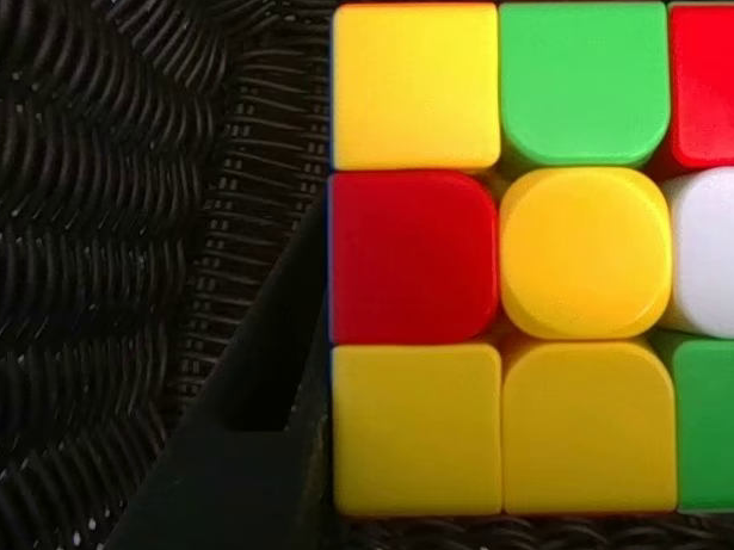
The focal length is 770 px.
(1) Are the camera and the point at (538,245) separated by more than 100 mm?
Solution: no
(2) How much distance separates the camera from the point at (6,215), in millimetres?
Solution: 158 mm
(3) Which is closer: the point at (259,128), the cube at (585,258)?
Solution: the cube at (585,258)
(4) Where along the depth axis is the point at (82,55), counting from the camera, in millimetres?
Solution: 168 mm
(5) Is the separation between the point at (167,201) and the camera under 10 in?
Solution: yes
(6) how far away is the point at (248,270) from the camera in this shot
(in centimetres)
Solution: 22.6 cm
